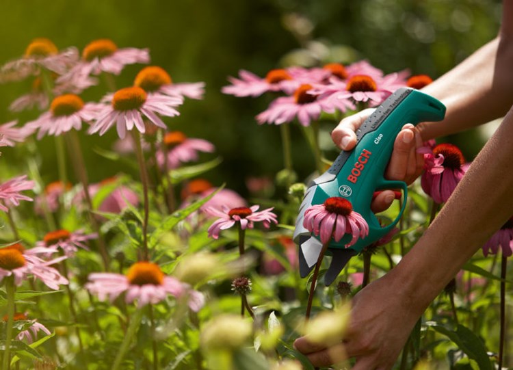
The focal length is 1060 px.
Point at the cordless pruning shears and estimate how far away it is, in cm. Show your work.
Pixel: (363, 178)
Edges: (303, 276), (415, 90)
Apparent span = sqrt((415 - 303)**2 + (276 - 90)**2) = 217 px
Real span ~ 22.0 cm
Distance = focal length * real span / apparent span = 1060 * 22.0 / 217 = 107.5 cm
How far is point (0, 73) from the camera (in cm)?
134.7
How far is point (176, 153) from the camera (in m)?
1.54
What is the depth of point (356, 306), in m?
0.98
